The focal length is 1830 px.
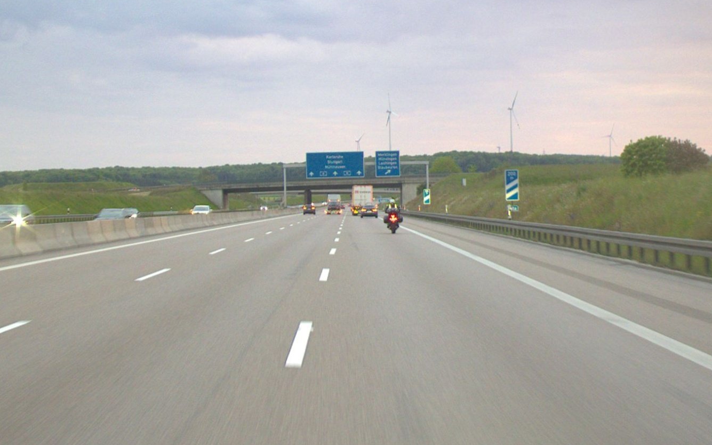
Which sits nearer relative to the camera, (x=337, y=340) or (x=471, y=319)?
(x=337, y=340)

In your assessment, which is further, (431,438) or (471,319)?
(471,319)

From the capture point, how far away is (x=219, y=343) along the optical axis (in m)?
18.6

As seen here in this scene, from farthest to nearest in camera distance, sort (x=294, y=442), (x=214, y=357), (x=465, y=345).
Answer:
(x=465, y=345), (x=214, y=357), (x=294, y=442)

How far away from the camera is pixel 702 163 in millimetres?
65996

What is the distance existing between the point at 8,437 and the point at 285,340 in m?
7.51

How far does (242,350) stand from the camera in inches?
700

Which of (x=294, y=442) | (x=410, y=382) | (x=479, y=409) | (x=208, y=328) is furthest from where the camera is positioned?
(x=208, y=328)

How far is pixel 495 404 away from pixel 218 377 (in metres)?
2.83

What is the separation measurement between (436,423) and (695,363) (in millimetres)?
5204

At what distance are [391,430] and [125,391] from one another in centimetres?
298

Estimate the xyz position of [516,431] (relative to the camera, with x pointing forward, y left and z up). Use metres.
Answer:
(11.74, -1.03, -1.34)

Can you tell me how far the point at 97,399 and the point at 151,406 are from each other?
1.64 feet

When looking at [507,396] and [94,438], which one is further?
[507,396]

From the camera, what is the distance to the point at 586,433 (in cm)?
1169

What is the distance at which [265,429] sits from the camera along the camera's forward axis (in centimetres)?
1182

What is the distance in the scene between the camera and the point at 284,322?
70.7 ft

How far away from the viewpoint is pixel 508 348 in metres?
18.0

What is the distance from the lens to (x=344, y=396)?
13729 millimetres

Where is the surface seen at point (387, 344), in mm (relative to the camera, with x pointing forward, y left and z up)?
(18578, -322, -1234)

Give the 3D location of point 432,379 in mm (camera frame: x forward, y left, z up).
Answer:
(15063, -627, -1284)

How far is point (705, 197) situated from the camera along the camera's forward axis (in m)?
54.9

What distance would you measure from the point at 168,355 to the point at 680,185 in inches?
1924
